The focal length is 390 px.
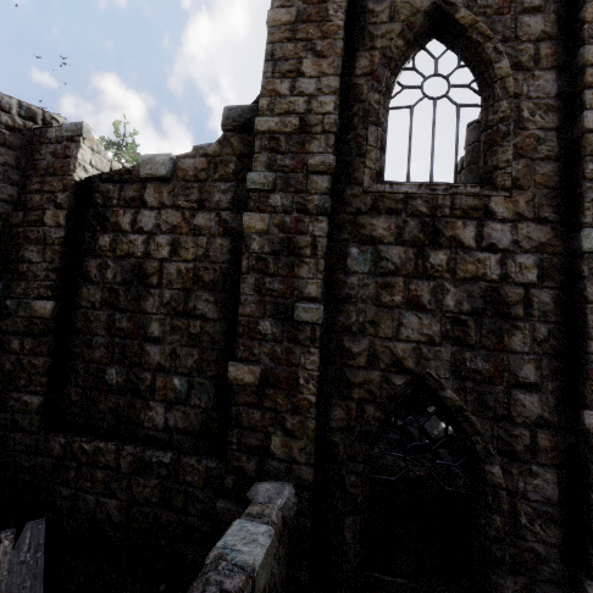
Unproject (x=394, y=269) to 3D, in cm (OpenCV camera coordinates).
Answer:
(146, -43, 606)

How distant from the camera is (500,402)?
5686 mm

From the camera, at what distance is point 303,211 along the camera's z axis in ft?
19.7

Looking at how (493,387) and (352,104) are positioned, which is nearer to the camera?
(493,387)

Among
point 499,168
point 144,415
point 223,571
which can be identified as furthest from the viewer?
point 144,415

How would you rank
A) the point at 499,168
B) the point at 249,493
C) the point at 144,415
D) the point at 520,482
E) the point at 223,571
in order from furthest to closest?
1. the point at 144,415
2. the point at 499,168
3. the point at 520,482
4. the point at 249,493
5. the point at 223,571

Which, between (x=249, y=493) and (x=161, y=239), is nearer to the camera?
(x=249, y=493)

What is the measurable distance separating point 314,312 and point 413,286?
5.07ft

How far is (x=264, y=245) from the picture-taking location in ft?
19.8

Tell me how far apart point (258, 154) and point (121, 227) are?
2.85 m

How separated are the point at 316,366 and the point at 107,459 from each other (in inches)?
149

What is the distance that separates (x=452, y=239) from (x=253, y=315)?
3.19 metres

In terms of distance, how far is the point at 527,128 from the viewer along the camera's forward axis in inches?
237

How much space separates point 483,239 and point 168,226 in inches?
199

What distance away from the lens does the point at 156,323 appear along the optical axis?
259 inches

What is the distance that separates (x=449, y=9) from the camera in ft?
21.1

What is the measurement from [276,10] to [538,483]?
8.21 meters

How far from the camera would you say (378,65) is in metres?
6.44

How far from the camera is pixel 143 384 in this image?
6.53 meters

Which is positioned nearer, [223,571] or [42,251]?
[223,571]

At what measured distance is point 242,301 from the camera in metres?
6.00

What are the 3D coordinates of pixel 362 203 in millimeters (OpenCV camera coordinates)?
(1027, -1484, 6228)

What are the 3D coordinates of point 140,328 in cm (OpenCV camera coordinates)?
(-272, 56, 662)
